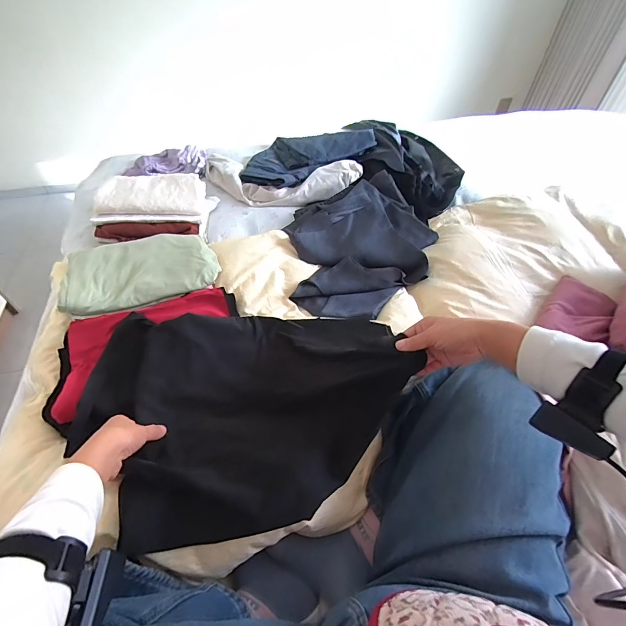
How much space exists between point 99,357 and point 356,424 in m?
0.46

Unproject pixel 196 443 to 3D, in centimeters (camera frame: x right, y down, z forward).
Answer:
(-16.9, 19.0, 51.7)

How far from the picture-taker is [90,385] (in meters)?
0.57

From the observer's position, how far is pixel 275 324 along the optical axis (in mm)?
709

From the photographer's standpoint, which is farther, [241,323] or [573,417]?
[241,323]

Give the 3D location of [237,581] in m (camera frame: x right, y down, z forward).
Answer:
(-0.113, 0.404, 0.536)

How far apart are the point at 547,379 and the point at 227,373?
470 mm

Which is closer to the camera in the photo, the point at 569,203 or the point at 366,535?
the point at 366,535

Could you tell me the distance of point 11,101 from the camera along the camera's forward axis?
1958 millimetres

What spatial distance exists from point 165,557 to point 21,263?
205.5 centimetres

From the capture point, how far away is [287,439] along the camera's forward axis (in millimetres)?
526

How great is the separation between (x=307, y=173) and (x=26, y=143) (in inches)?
79.85

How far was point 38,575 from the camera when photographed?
270 mm

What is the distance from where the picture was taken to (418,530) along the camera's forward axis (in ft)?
1.48

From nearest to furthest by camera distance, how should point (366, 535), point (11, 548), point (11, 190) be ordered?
point (11, 548)
point (366, 535)
point (11, 190)

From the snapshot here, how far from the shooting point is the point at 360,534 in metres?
0.55

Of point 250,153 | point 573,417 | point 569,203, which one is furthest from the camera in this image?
point 250,153

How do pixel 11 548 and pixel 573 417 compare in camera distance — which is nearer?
pixel 11 548

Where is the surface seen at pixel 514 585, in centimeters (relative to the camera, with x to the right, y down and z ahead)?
(22.5, 30.5, 39.8)

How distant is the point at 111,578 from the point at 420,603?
0.30 m

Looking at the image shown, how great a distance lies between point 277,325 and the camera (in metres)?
0.71

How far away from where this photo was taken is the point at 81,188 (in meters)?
1.10

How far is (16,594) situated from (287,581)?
0.40 metres
